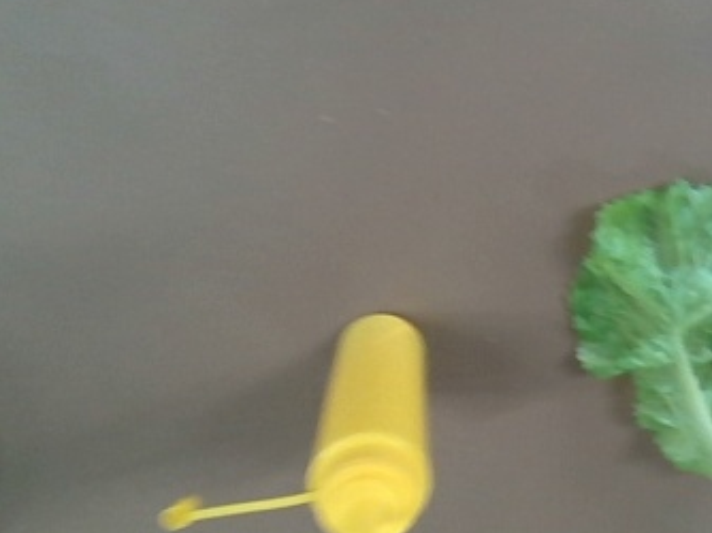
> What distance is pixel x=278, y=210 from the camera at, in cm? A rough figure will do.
The camera is 44 centimetres from pixel x=278, y=210.
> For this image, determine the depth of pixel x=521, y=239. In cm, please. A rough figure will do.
About 44 centimetres.
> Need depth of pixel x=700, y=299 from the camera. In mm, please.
Its depth is about 414 millimetres.
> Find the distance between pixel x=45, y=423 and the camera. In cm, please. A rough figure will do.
About 49 centimetres.
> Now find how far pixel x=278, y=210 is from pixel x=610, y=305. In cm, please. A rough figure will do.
Somewhere around 18 centimetres.
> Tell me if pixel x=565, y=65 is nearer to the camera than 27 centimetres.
No.
